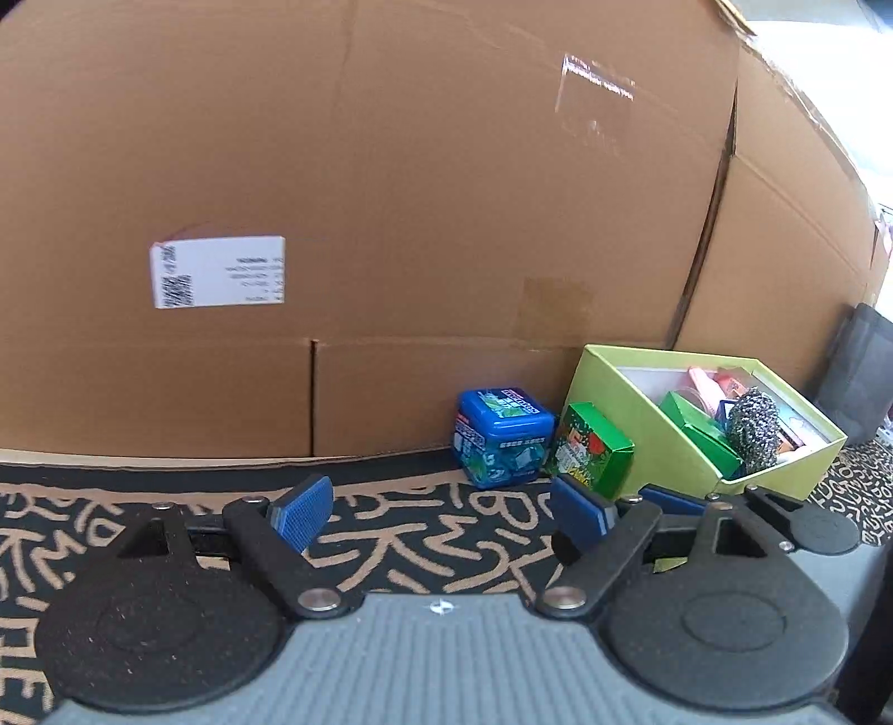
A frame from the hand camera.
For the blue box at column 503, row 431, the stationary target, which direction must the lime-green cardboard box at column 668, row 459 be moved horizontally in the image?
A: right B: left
B
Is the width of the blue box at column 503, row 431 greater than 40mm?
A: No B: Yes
B
